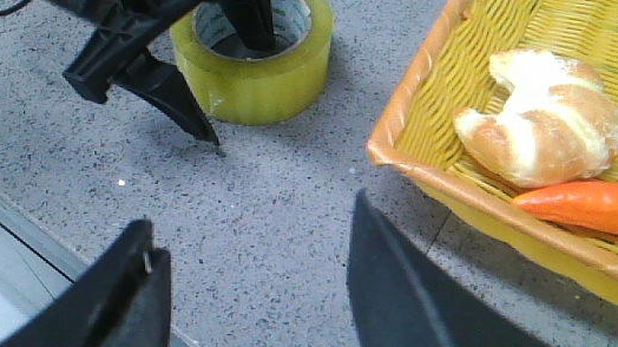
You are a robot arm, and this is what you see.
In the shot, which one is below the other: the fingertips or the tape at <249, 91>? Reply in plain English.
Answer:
In the shot, the fingertips are below the tape at <249, 91>.
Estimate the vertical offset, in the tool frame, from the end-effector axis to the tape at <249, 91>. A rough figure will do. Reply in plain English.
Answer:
Move 2 inches down.
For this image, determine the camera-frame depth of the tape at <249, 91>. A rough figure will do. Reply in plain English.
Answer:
It's roughly 15 inches from the lens.
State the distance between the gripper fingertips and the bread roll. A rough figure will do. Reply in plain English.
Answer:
About 10 inches.
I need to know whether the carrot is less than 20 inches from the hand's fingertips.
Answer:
Yes
